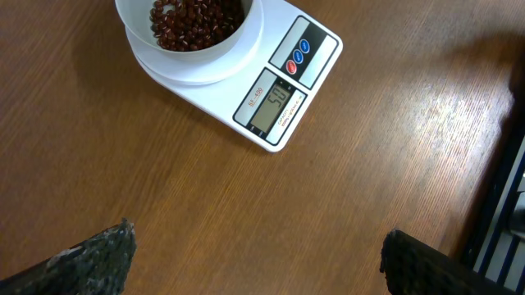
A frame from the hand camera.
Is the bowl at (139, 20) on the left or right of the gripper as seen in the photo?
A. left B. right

A

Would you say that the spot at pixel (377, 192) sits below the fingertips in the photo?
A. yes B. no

B

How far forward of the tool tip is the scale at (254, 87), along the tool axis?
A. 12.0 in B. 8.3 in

B

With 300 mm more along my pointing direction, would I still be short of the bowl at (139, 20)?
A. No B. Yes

A

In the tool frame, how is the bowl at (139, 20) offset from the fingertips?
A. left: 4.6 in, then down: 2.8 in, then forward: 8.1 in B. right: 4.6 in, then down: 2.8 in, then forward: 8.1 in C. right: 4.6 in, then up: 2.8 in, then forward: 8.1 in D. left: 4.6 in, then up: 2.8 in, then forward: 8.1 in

D

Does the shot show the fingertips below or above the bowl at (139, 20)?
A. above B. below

B

